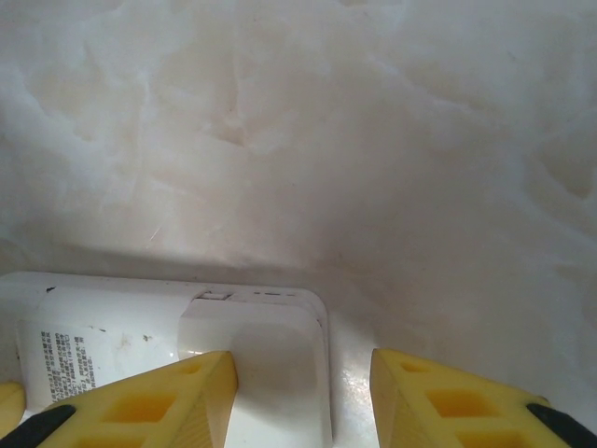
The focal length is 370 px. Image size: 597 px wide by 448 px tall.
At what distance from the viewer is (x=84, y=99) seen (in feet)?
0.396

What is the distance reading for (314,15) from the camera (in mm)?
93

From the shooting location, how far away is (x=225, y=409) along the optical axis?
87 millimetres

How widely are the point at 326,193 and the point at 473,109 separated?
0.041 metres

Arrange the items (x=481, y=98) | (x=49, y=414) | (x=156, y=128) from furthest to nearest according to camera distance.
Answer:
(x=156, y=128)
(x=481, y=98)
(x=49, y=414)

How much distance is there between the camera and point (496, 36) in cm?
8.2

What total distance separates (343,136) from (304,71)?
2.0 centimetres

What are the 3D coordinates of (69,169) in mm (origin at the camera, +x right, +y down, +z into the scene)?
(-80, -20, 127)

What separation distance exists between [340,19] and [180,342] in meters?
0.095

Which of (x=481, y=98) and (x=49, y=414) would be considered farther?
(x=481, y=98)

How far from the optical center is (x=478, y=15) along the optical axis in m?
0.082

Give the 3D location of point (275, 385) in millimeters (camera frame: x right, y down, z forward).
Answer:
(-6, 42, 97)

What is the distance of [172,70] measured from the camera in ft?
0.357

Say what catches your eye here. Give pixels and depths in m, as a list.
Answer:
- battery cover (256, 336): 0.096 m

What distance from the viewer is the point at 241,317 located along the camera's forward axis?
0.098 m

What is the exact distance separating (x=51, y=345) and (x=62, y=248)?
0.036 meters

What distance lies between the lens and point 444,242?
0.301ft
